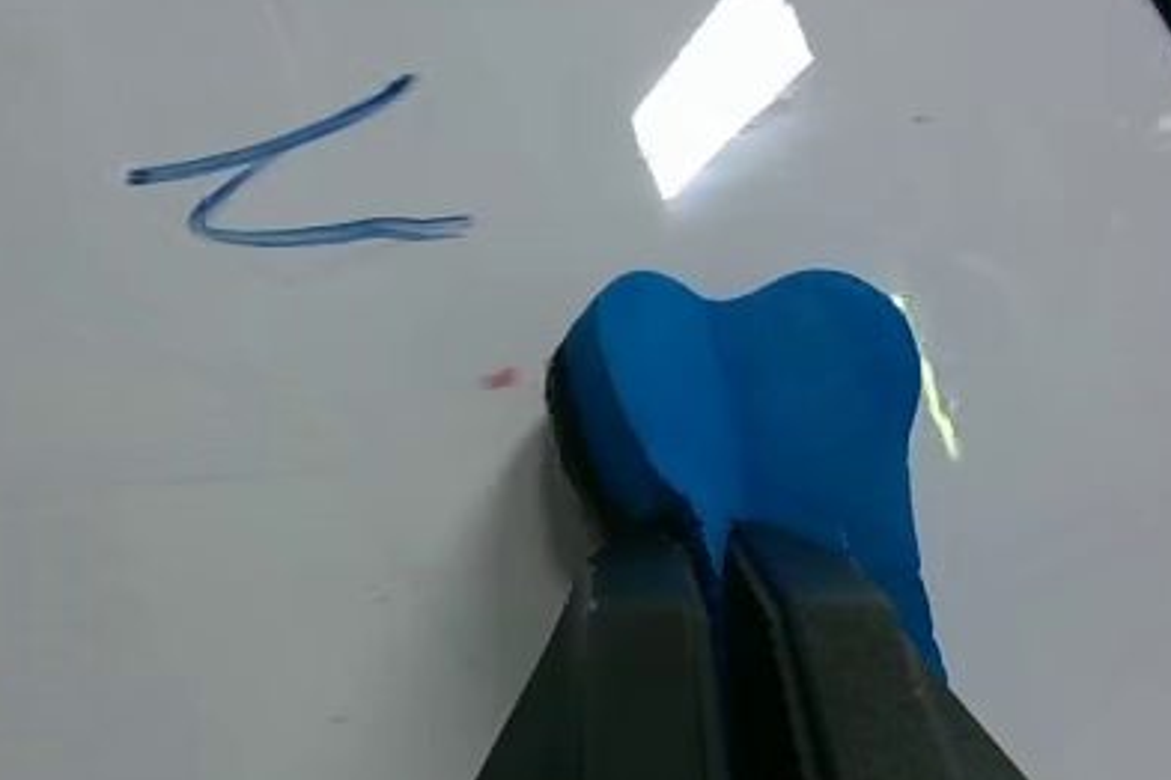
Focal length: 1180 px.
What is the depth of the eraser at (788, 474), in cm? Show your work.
True size ≈ 3.2 cm
Edges: (578, 485), (908, 468)
Apparent size = sqrt((908 - 578)^2 + (485 - 468)^2) = 330 px
Depth = focal length * true size / apparent size = 1180 * 3.2 / 330 = 11.4 cm
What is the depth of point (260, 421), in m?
0.125
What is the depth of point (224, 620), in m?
0.118
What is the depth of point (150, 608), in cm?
11.8
